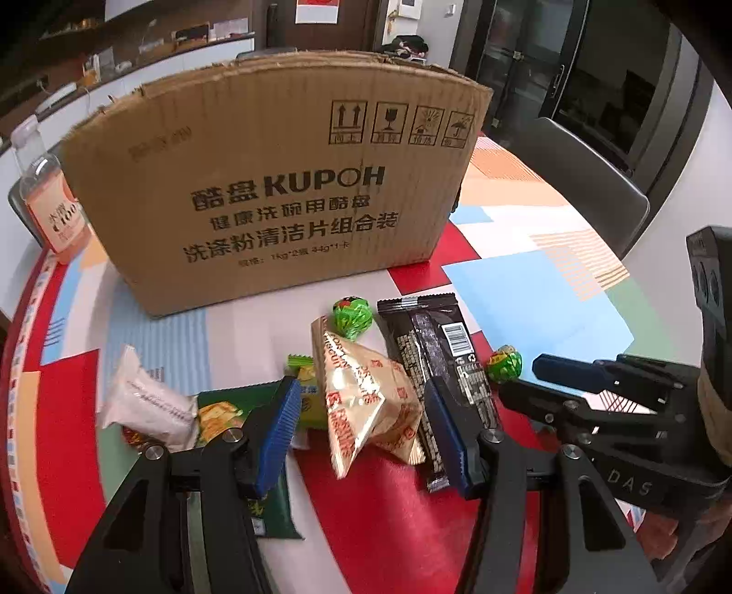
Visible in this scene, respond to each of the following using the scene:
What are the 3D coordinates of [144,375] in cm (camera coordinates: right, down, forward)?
(-11.5, 3.4, 11.3)

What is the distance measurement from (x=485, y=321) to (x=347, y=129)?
0.17 metres

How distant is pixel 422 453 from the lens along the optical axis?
138mm

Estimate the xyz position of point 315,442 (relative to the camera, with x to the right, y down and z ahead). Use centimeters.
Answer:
(-2.6, 7.4, 14.4)

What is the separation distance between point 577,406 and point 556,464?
5.0 centimetres

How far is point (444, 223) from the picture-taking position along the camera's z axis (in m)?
0.19

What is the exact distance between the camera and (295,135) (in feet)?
0.35

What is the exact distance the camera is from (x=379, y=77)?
0.09 meters

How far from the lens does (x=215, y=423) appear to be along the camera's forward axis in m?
0.12

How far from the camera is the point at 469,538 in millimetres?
116

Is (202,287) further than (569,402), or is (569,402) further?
(202,287)

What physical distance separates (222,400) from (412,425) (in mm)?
101

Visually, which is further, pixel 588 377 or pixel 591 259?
pixel 591 259

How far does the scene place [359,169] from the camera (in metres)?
0.13

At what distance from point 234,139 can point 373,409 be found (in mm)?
132

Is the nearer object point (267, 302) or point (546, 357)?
point (546, 357)

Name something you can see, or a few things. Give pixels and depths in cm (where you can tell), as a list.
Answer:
- orange label (51,201)
- cardboard box (275,183): 12.4 cm
- green lollipop (503,364): 16.2 cm
- green packet (229,421)
- white packet (147,402): 10.7 cm
- gold biscuit packet (362,402): 11.1 cm

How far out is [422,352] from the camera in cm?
16.7
